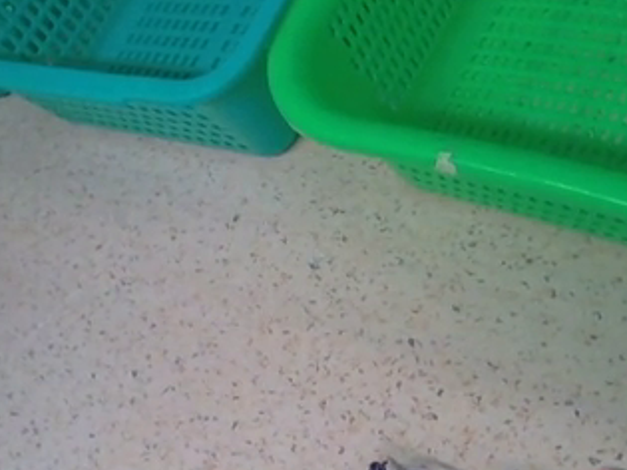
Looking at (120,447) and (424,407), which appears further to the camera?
(120,447)

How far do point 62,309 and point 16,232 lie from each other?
84 millimetres

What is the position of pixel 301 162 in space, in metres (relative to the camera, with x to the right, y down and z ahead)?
(-0.007, -0.041, 0.453)

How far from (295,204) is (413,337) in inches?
4.37

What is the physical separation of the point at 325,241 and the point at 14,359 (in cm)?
20.2

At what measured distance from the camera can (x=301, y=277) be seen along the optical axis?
41.2 cm

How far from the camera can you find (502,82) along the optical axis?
423mm

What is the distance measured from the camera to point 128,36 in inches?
22.50

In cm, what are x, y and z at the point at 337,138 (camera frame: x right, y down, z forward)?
(1.0, -3.9, 32.5)

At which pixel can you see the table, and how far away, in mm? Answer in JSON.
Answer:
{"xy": [110, 351], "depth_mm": 435}

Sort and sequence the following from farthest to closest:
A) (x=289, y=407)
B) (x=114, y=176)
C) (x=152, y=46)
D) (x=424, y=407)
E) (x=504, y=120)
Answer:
1. (x=152, y=46)
2. (x=114, y=176)
3. (x=504, y=120)
4. (x=289, y=407)
5. (x=424, y=407)

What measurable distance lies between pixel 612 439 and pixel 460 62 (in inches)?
8.66

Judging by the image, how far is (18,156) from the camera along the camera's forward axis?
0.56 metres

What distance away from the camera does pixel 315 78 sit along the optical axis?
36.1 cm

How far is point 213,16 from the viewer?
54.7cm

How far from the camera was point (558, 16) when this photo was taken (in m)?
0.43

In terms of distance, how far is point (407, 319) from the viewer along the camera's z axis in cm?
37.7

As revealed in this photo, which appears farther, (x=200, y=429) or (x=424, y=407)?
(x=200, y=429)
